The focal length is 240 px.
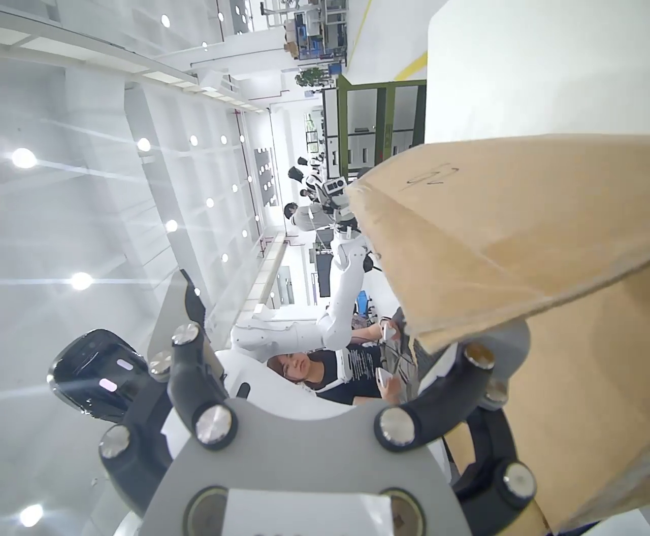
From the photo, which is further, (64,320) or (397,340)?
(64,320)

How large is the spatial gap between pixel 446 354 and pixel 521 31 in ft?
1.503

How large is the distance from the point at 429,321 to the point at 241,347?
0.720 m

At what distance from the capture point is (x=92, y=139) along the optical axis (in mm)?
3696

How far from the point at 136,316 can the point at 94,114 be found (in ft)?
11.274

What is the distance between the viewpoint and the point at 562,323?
22.9cm

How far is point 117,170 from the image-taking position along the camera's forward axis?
4057 mm

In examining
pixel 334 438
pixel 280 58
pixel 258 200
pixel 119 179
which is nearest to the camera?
pixel 334 438

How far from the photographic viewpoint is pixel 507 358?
0.233 ft

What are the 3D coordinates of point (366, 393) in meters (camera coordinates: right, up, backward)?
(0.235, -0.608, -1.080)

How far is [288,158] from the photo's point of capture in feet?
21.790

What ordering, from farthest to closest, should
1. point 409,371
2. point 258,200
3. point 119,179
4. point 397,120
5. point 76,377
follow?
point 258,200 → point 119,179 → point 397,120 → point 409,371 → point 76,377

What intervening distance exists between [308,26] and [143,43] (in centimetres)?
312.4

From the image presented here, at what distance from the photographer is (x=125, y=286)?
4.087 meters

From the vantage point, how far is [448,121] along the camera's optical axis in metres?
0.528

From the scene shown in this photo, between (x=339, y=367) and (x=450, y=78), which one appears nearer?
(x=450, y=78)

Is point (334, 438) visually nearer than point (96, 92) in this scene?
Yes

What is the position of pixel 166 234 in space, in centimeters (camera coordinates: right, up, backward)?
(-299.3, 48.6, -487.6)

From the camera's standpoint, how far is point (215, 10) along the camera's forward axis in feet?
16.610

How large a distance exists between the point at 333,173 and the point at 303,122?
497.5 cm

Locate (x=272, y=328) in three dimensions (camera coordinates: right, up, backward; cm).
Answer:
(-13.4, -22.1, -76.9)

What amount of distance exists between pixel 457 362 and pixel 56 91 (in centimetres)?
544.9

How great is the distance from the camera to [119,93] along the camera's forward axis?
159.33 inches
